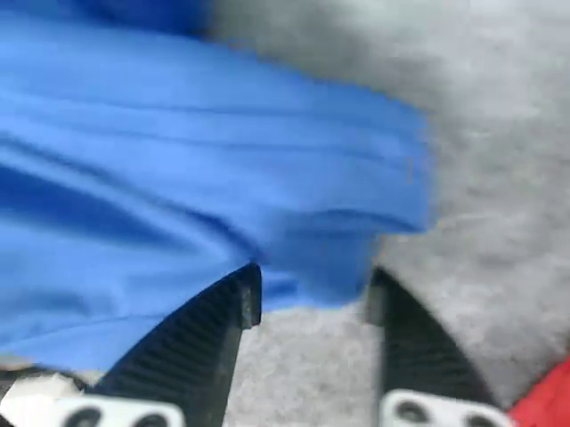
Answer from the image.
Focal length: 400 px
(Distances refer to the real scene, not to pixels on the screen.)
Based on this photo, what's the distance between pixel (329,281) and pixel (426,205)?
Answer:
Best guess: 3.8 centimeters.
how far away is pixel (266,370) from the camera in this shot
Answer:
It's roughly 18.0 centimeters from the lens.
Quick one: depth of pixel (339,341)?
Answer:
Approximately 15.5 centimeters.
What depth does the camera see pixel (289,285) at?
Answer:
The depth is 12.7 centimeters.
